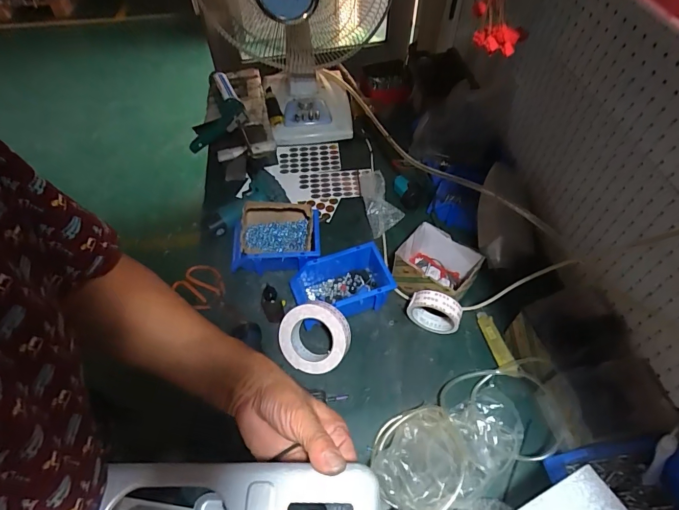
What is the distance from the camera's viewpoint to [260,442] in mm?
392

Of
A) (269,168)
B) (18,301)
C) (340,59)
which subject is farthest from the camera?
(269,168)

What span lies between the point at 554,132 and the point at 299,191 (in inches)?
22.25

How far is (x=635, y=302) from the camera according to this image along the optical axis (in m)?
0.628

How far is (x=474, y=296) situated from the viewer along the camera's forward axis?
80.0cm

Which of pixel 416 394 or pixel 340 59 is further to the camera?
pixel 340 59

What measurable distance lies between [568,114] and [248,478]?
2.679 ft

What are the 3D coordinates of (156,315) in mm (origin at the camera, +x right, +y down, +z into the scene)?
(-183, 61, 399)

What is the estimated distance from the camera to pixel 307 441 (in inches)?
13.33

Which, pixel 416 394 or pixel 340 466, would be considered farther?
pixel 416 394

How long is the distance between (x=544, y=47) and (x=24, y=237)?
94.7cm

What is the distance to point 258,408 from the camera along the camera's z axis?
1.258ft

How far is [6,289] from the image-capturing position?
0.241 meters

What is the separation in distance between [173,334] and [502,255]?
2.062 ft

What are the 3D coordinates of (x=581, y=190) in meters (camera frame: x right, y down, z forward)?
(0.441, -0.118, 0.727)

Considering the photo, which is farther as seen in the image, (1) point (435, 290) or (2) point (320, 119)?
(2) point (320, 119)

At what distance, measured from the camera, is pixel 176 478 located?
1.095ft

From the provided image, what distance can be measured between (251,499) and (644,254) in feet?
2.075

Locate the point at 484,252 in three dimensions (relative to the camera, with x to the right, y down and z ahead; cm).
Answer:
(27.8, -0.5, 76.4)

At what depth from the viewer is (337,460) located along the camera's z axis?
0.322m

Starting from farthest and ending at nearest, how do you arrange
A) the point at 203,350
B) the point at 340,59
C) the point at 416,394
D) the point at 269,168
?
the point at 269,168, the point at 340,59, the point at 416,394, the point at 203,350

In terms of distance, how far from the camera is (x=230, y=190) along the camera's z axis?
0.990 metres

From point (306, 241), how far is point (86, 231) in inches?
19.76
